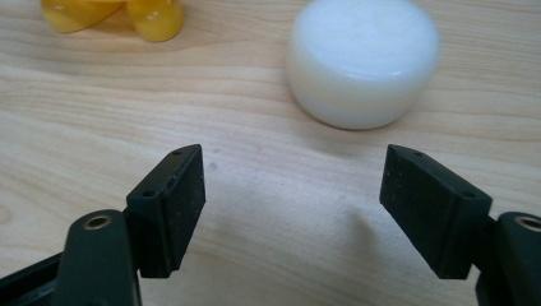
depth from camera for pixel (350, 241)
111 millimetres.
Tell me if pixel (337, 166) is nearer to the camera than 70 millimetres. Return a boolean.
False
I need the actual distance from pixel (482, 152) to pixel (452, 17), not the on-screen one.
102 millimetres.
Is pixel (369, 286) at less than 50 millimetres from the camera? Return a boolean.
False
